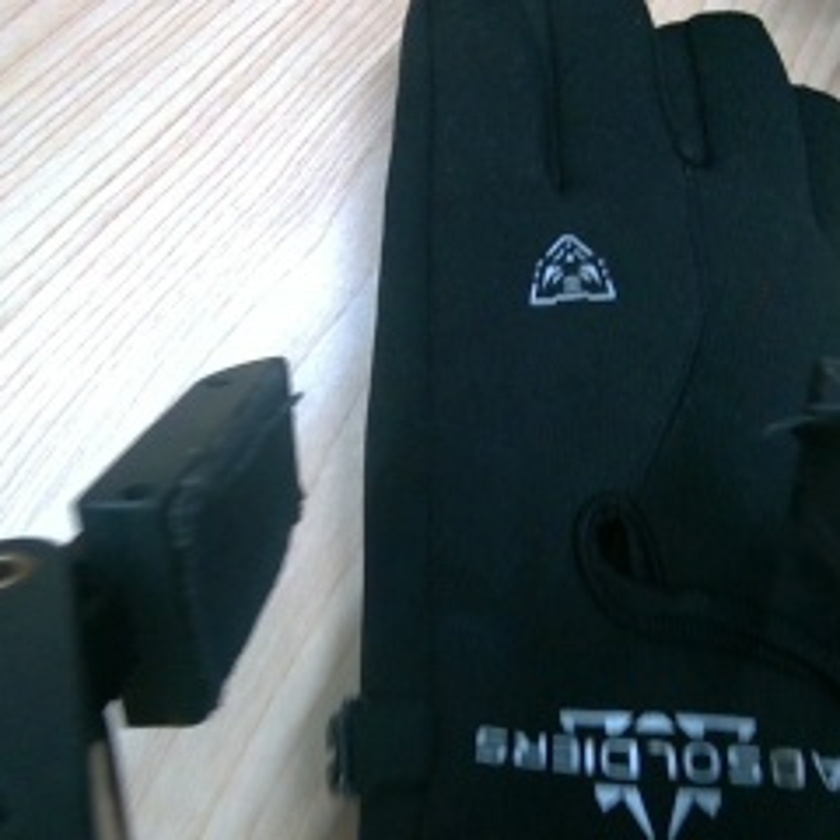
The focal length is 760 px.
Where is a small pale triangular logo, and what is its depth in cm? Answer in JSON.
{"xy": [572, 278], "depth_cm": 13.1}
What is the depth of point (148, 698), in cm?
7.5
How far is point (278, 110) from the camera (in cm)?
17.1
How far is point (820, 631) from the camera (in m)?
0.102
